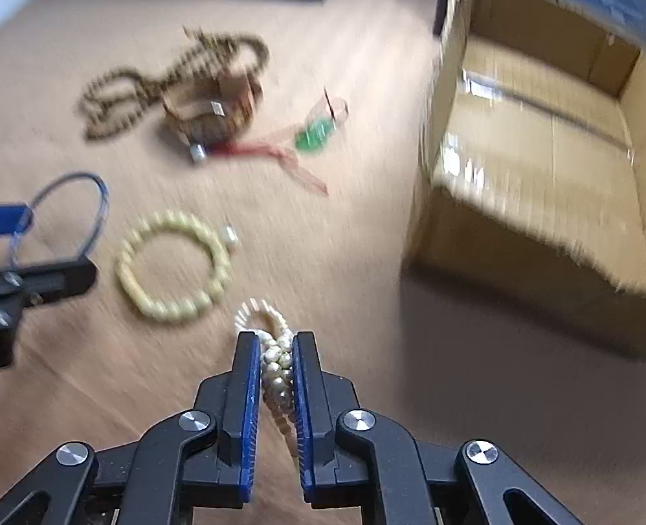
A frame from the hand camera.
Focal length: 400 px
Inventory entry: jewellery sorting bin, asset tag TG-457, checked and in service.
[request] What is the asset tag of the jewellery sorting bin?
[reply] TG-457
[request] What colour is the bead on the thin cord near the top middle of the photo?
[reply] Green
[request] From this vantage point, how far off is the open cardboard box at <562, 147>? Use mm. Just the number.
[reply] 229
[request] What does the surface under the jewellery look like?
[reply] A plain brown surface
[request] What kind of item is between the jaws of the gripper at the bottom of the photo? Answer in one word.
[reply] Bracelet
